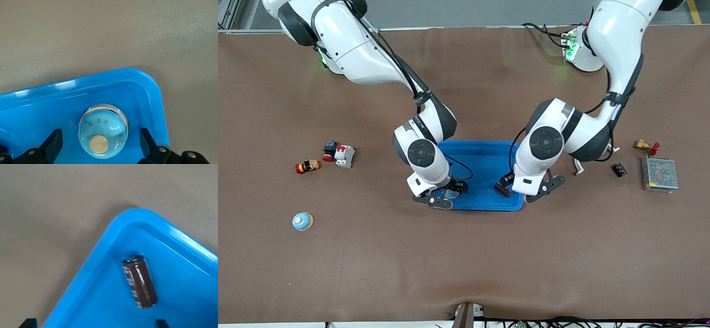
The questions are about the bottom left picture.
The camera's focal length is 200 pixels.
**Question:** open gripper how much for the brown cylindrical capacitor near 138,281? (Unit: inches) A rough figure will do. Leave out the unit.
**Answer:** 1

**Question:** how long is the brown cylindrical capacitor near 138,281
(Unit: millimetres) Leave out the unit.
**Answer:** 65

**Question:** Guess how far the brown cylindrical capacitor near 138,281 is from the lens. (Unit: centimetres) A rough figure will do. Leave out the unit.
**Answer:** 24

